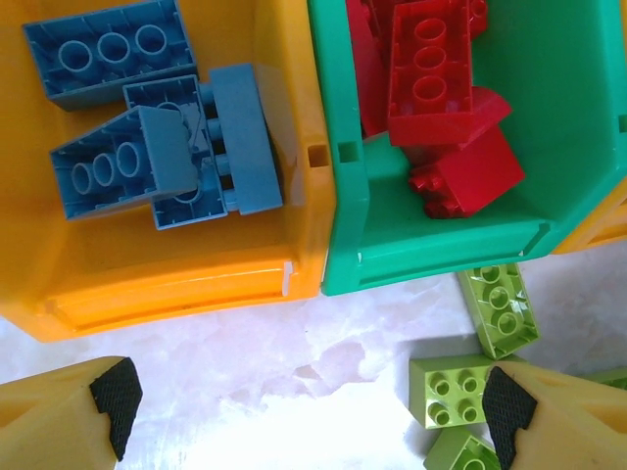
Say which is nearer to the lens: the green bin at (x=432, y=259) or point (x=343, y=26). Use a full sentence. When the green bin at (x=432, y=259) and point (x=343, y=26) are compared by distance to the camera, the closer is point (x=343, y=26).
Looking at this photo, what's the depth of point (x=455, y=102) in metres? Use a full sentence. As far as I can tell, point (x=455, y=102) is 0.154 m from the camera.
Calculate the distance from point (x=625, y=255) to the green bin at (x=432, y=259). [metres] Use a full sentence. The straight-line distance between point (x=625, y=255) and the green bin at (x=432, y=259) is 0.159 m.
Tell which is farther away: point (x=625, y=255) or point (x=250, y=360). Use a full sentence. Of the two, point (x=625, y=255) and point (x=250, y=360), the farther is point (x=625, y=255).
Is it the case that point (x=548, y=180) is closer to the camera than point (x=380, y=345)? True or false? true
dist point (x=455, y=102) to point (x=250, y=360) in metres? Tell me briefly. The distance separating point (x=455, y=102) and point (x=250, y=360) is roughly 0.158 m.
